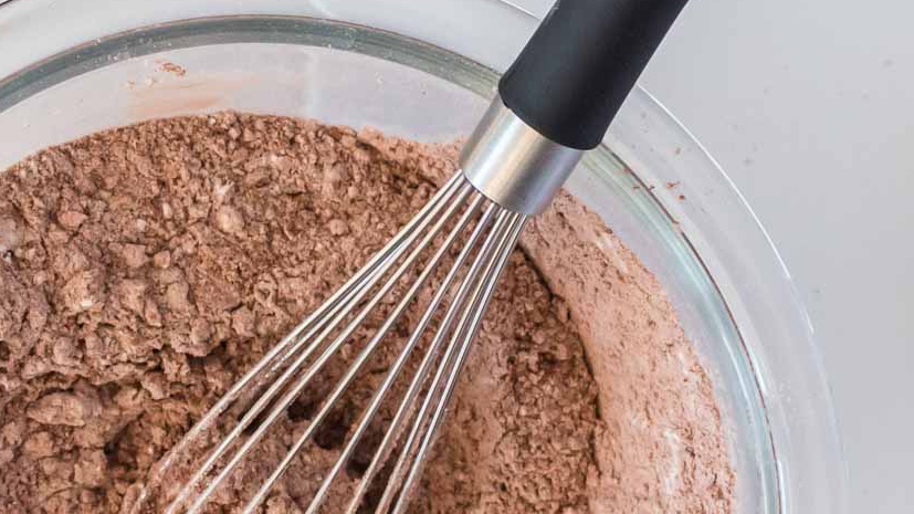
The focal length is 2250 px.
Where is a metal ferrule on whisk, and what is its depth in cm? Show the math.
Pixel: (515, 161)
Opposite edges: (473, 132), (558, 190)
Apparent size = √((558 - 473)² + (190 - 132)²) = 103 px
True size ≈ 1.8 cm
Depth = focal length · true size / apparent size = 2250 · 1.8 / 103 = 39.3 cm
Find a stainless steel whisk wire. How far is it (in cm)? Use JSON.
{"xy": [284, 389], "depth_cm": 43.9}
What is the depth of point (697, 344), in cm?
42.6
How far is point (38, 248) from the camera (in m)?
0.425
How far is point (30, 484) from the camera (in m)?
0.436
